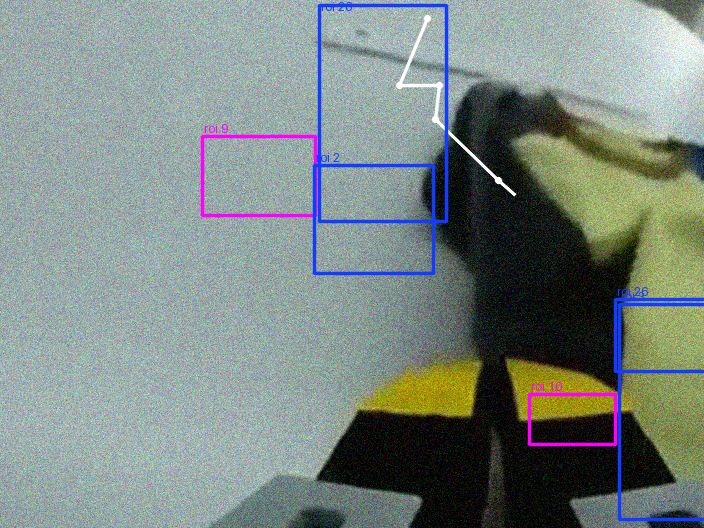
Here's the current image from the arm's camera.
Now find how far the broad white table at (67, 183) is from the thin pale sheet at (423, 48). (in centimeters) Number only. 28.1
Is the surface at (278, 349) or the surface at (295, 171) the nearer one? surface at (278, 349)
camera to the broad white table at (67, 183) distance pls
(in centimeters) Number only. 19.3
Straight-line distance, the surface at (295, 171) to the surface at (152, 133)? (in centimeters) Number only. 7.4
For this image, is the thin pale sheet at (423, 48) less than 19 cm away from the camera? nope
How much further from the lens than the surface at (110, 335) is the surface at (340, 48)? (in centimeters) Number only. 17.7
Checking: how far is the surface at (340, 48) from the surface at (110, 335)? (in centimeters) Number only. 25.9
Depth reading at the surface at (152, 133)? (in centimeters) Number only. 22.7
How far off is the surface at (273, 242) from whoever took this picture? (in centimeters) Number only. 19.9
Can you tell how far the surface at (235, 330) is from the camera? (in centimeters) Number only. 16.9
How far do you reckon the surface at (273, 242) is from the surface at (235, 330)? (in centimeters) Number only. 4.5
